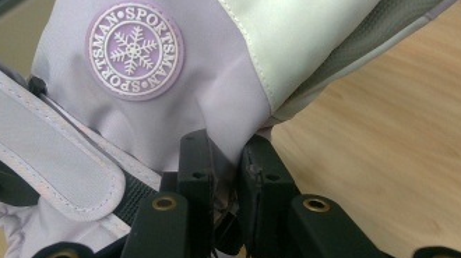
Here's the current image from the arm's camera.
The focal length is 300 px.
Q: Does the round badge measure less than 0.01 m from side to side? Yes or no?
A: no
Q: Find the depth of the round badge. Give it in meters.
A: about 0.088 m
